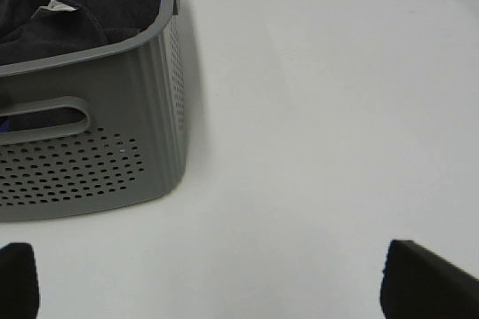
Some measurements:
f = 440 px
(1) Gripper tips nearest to the towel at (x=35, y=12) or the grey basket at (x=62, y=169)? Use a full sentence.
Solution: Relative to the fingertips, the closer of the towel at (x=35, y=12) and the grey basket at (x=62, y=169) is the grey basket.
